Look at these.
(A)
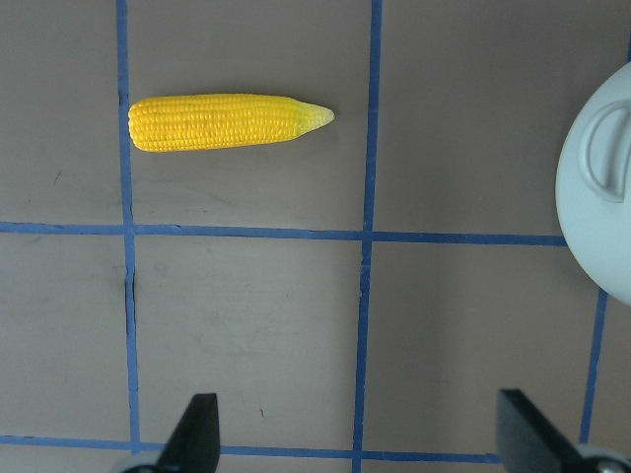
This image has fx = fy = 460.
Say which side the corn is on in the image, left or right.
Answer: left
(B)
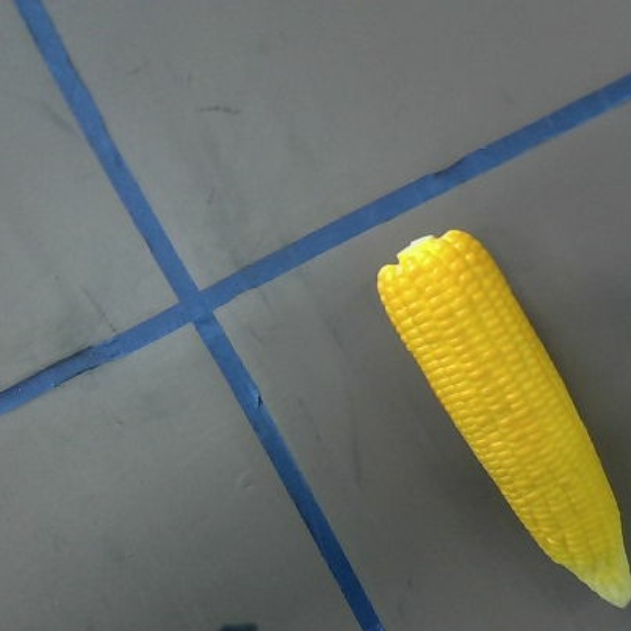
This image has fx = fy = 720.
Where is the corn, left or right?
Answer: right
